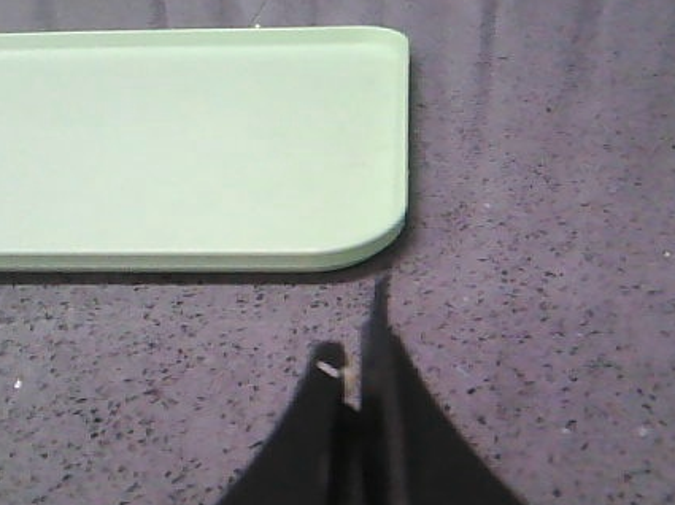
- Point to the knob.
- The camera can't see the knob from here.
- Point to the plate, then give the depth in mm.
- (129, 148), 377 mm
